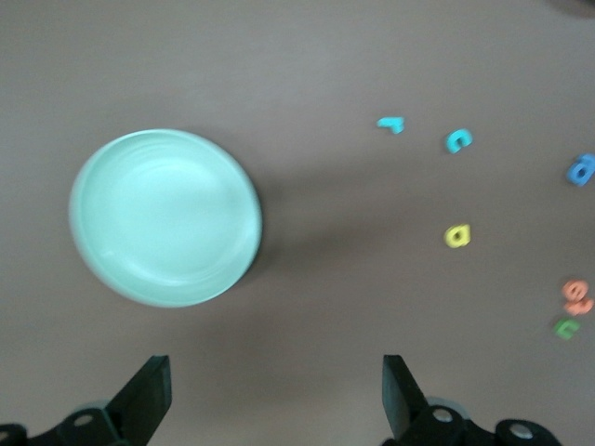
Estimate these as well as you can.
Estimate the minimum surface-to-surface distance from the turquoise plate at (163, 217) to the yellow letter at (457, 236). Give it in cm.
21.9 centimetres.

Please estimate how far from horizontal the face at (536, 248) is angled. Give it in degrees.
0°.

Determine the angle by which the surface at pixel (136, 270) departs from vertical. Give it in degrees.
67°.

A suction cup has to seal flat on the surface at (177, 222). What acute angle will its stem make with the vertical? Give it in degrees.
1°.

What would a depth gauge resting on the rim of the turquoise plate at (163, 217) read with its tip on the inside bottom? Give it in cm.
1.8 centimetres.

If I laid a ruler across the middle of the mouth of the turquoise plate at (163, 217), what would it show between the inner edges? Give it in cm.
18.8 centimetres.

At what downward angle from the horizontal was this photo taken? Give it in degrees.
75°.

